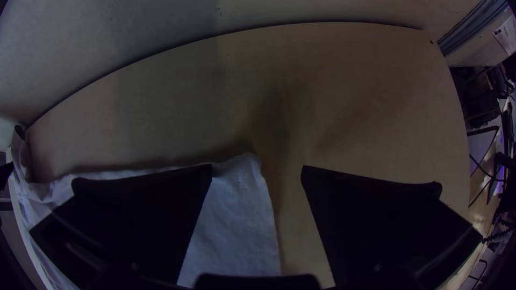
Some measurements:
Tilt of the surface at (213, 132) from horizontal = 0 degrees
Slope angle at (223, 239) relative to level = 2 degrees
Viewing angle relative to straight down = 4 degrees
